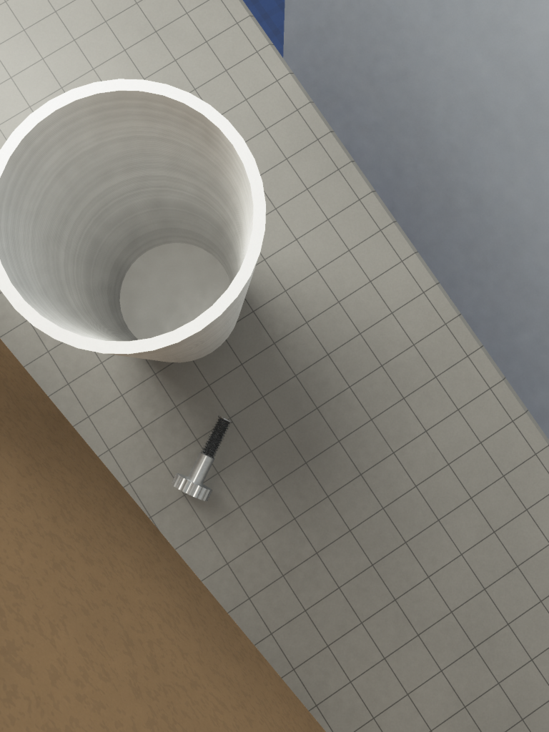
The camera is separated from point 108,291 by 24 centimeters.
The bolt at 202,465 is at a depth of 24 centimeters.
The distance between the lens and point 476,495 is 25 centimeters.
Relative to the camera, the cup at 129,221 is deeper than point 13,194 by 6 centimeters.
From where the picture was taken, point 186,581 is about 23 centimeters away.
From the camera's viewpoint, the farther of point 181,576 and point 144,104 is point 181,576.
